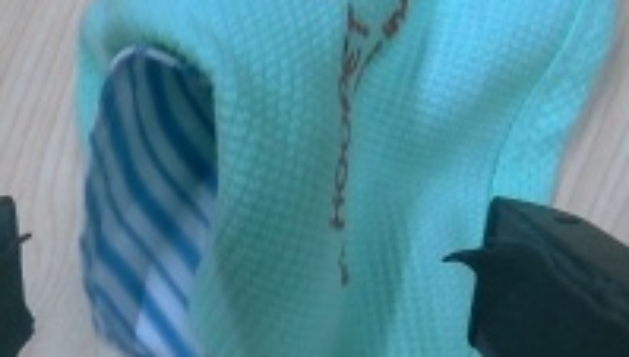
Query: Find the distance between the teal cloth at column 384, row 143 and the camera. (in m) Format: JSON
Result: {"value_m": 0.172}
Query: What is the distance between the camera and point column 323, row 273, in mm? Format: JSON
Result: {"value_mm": 153}
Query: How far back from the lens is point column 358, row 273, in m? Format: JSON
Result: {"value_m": 0.164}
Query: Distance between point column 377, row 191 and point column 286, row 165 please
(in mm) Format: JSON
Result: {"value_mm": 41}
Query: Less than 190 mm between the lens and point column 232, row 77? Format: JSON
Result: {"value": true}
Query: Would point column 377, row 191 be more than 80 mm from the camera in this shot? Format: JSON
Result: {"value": true}
